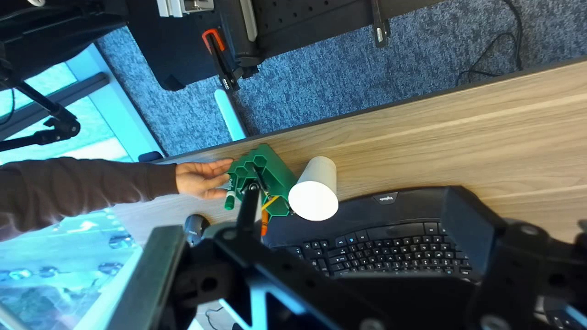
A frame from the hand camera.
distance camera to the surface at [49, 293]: 2.3 m
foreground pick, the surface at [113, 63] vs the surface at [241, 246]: The surface at [241, 246]
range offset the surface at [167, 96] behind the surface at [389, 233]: 0.9 m
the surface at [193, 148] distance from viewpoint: 1.7 m
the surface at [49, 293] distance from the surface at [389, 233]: 2.5 m
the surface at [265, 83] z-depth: 1.4 m
